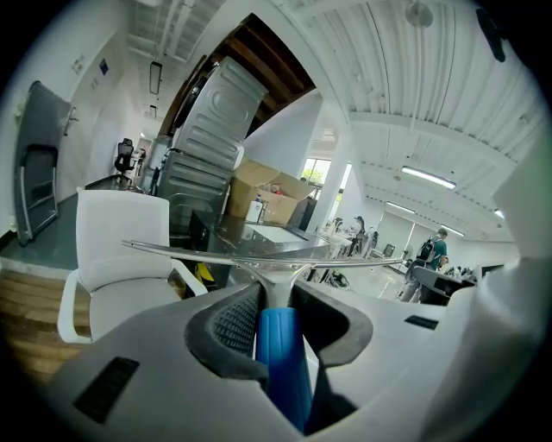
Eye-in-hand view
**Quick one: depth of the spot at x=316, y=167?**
About 154.6 inches

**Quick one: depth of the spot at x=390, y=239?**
About 170.7 inches

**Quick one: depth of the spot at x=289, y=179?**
About 64.2 inches

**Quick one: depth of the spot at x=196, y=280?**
About 22.4 inches

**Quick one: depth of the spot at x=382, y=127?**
About 65.2 inches

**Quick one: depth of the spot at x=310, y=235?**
About 48.4 inches

